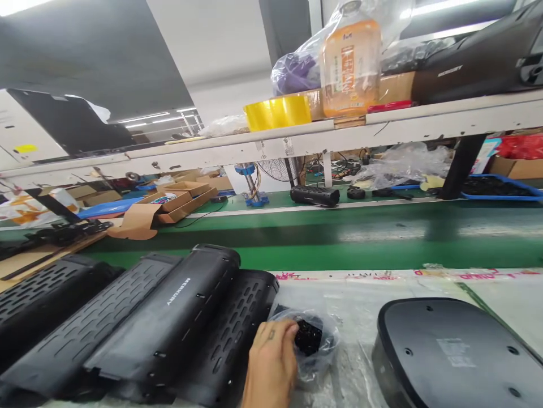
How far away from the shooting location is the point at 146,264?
0.381 metres

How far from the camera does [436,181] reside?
2.424 feet

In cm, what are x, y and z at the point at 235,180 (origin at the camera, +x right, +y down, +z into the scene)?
(-42.2, -36.7, 221.2)

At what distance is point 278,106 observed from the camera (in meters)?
0.271

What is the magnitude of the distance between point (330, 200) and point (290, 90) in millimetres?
539

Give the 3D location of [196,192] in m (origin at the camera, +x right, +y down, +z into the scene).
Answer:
(-0.462, -0.098, 1.169)

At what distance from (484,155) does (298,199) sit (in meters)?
0.953

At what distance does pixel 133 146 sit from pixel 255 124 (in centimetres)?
23.2

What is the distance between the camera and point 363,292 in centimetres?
38.2

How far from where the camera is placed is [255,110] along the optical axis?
0.915ft

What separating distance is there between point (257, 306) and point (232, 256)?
0.432 feet

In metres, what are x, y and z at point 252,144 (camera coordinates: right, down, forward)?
(-0.029, -0.125, 0.291)

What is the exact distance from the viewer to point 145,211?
3.167 ft

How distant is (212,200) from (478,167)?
150.3 cm

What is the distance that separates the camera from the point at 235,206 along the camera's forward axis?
107.2 centimetres

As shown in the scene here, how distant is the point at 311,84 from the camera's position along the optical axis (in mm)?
397

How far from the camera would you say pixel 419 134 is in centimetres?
23.2

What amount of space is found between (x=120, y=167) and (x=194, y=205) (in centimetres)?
74.5
